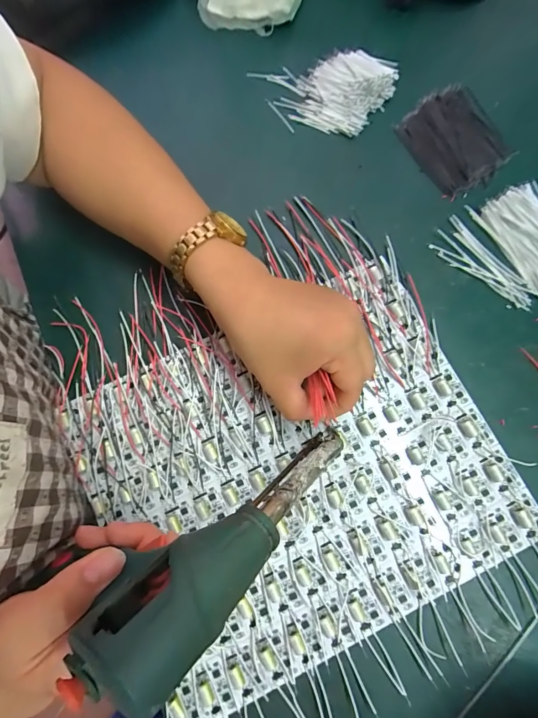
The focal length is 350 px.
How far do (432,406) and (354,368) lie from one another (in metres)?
0.093

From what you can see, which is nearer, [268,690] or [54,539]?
[54,539]

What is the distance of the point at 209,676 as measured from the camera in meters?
0.216

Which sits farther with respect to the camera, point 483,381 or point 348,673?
point 483,381

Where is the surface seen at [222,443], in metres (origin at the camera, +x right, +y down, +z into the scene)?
(-0.034, 0.065, 0.259)

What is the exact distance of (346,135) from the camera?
334 mm

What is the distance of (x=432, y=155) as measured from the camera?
32.3 cm

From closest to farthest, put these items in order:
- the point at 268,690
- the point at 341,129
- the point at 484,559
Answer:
the point at 268,690 → the point at 484,559 → the point at 341,129

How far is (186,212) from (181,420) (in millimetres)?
147

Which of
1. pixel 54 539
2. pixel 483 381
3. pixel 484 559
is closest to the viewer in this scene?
pixel 54 539

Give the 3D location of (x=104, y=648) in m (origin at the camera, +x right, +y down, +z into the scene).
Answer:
(-0.056, 0.099, 0.111)

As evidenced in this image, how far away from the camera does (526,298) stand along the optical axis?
287mm

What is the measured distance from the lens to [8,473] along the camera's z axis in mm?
165

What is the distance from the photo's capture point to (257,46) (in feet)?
1.174

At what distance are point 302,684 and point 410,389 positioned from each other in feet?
0.705

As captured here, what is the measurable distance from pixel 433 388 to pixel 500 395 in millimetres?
53

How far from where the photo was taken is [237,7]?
1.213 ft

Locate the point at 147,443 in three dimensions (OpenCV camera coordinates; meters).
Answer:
(-0.091, 0.065, 0.257)

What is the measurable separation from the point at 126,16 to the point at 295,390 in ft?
1.306

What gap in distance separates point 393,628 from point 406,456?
11.5cm

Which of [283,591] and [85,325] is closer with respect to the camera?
[283,591]

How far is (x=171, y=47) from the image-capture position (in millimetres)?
369

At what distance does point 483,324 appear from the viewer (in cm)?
28.5
